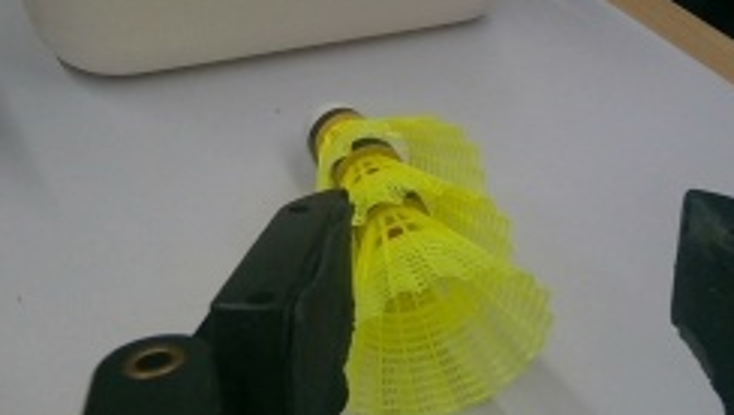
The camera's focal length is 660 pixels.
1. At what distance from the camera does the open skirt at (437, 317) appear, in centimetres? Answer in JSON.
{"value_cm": 20.8}
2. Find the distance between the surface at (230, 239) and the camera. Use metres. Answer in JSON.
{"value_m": 0.248}
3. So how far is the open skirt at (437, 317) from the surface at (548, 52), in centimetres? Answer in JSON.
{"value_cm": 22.0}
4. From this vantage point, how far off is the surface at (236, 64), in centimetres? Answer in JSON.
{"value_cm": 32.5}
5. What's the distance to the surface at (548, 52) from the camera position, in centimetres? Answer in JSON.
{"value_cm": 36.9}
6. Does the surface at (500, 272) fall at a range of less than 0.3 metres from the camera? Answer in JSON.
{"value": true}
